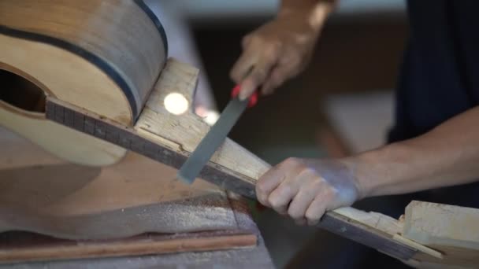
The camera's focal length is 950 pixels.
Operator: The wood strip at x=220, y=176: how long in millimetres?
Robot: Looks like 440 mm.
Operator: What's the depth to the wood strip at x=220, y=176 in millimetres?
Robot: Estimated at 1053 mm.
